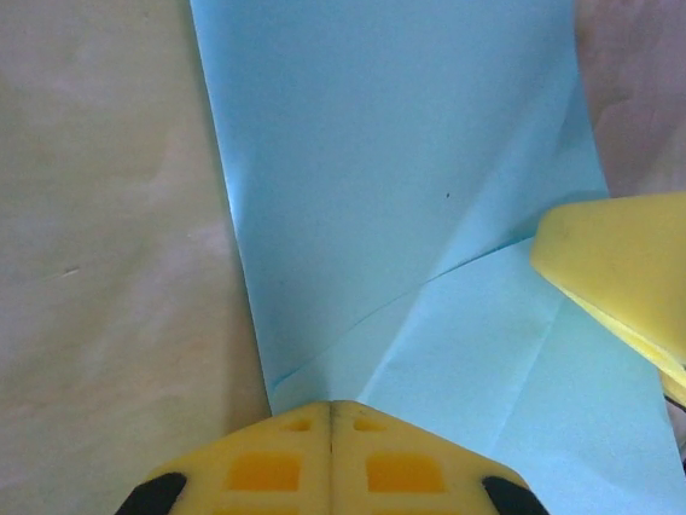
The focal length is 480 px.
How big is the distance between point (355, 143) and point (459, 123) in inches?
1.12

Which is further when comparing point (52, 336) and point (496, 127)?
point (496, 127)

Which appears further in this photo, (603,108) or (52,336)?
(603,108)

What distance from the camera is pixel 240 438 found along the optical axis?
0.245ft

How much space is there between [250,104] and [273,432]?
52 mm

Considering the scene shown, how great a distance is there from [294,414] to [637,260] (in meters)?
0.07

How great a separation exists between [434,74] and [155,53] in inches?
2.12

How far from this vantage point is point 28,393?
0.196 ft

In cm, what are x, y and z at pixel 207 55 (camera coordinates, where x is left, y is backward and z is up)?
(1.9, -6.4, 2.8)

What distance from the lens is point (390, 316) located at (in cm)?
10.0

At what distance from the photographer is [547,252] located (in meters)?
0.11

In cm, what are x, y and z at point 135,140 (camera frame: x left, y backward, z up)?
(2.7, -6.1, 1.5)

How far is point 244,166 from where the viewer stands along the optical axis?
71mm

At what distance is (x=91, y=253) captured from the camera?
0.06 meters

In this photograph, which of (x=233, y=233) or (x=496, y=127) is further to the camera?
(x=496, y=127)

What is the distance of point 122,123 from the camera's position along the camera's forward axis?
0.06 meters

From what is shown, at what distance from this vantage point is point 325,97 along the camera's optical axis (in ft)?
0.25

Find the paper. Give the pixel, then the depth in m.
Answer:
(399, 139), 0.090 m
